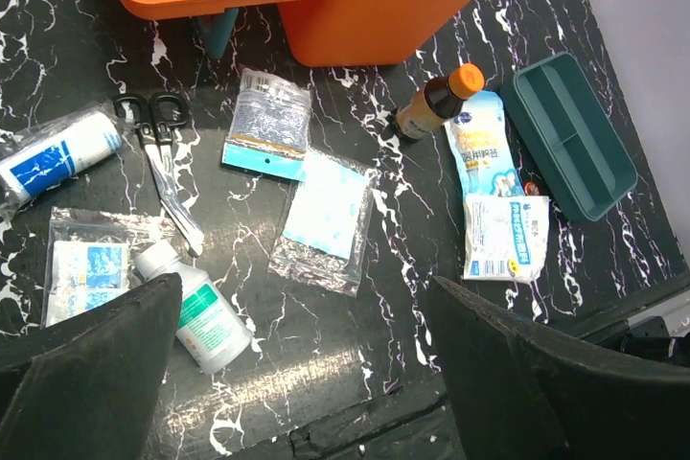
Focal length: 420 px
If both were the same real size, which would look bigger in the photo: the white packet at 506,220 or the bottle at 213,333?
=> the bottle
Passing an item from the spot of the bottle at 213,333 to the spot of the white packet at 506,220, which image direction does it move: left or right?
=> right
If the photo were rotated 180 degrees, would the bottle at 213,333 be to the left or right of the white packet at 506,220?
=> right
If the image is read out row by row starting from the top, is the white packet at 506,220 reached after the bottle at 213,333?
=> no
